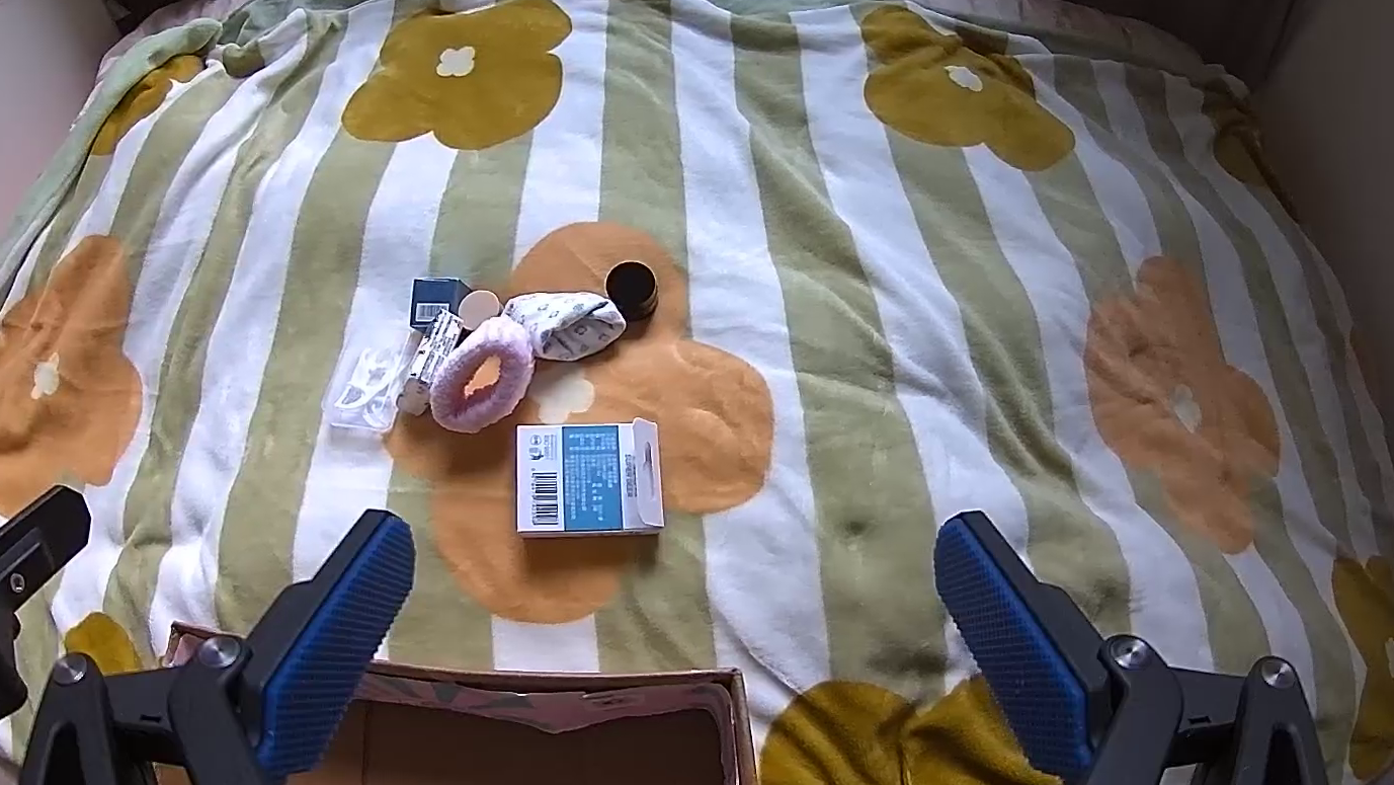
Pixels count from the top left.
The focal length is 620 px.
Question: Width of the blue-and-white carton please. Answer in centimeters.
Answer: 8.5 cm.

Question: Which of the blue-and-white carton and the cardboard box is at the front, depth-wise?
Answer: The cardboard box.

